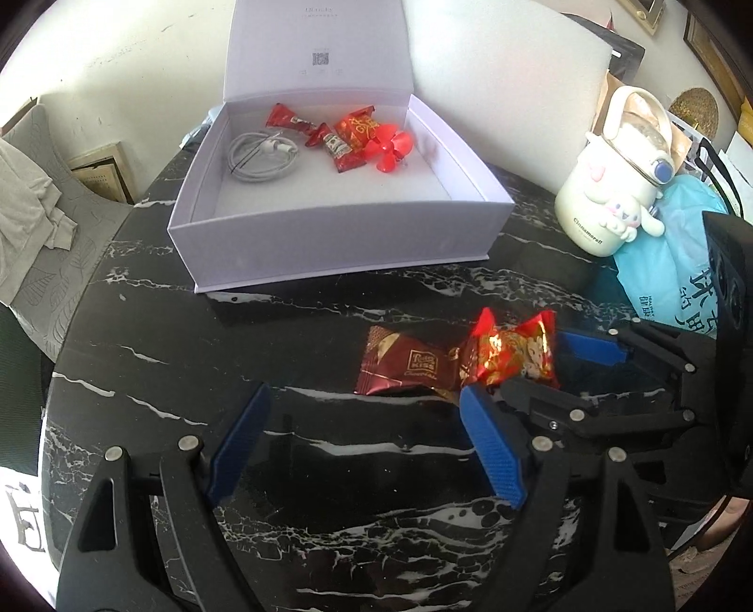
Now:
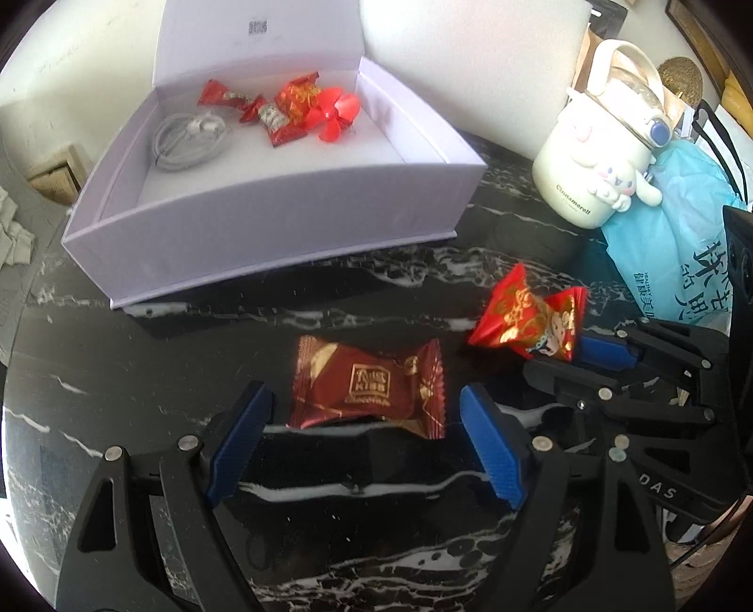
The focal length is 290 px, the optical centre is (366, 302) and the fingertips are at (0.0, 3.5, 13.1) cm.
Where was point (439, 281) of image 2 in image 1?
[474, 293]
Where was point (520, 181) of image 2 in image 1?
[544, 213]
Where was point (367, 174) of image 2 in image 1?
[420, 208]
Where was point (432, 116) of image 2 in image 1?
[472, 157]
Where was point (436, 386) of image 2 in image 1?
[472, 369]
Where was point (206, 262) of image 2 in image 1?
[289, 263]
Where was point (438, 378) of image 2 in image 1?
[473, 363]
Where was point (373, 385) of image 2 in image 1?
[425, 364]
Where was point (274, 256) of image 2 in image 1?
[345, 264]
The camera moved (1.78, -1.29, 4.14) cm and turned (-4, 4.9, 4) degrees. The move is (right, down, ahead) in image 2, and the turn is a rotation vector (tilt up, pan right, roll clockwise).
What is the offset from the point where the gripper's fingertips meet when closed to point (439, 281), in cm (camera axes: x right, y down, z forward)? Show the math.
In image 1: (474, 293)
Lens distortion: small
Without the rotation = (474, 293) rotated by (4, -4.9, -4) degrees = (446, 267)
Parallax in y = 267 - 281 = -14 px
Pixels from centre = 267 - 302 = -35 px
Depth = (focal length × move down - pixels from centre × move ahead) / parallax = (290 × (-1.29) - (-35) × 4.14) / (-14) = (-374.1 - (-144.9)) / (-14) = -229.2 / (-14) = 16.4 cm
Right of the camera = (x - centre x) × depth / focal length = (439 - 366) × 16.4 / 290 = 4.1 cm
Down from the camera = (y - centre y) × depth / focal length = (281 - 302) × 16.4 / 290 = -1.2 cm
From the fingertips = (right, down, depth) - fingertips = (4.1, -1.2, 16.4) - (0.0, 3.5, 13.1) = (4.1, -4.7, 3.3) cm
Would the fingertips close on that exact spot? no
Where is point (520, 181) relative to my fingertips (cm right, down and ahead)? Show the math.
In image 1: (544, 213)
Lens distortion: too large to triangulate
Depth ≈ 24.2 cm
Right of the camera ≈ 15.4 cm
Down from the camera ≈ -12.2 cm
From the fingertips = (right, down, depth) - fingertips = (15.4, -12.2, 24.2) - (0.0, 3.5, 13.1) = (15.4, -15.7, 11.1) cm
Would the fingertips close on that exact spot? no
